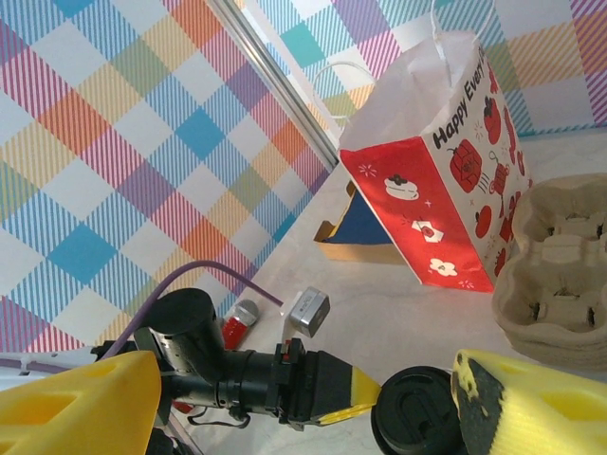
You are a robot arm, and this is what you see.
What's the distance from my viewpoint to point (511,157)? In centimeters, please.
46.7 centimetres
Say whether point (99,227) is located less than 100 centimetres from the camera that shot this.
yes
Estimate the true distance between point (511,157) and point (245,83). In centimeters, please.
64.5 centimetres
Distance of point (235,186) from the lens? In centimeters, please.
90.1 centimetres
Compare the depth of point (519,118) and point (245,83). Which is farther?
point (245,83)
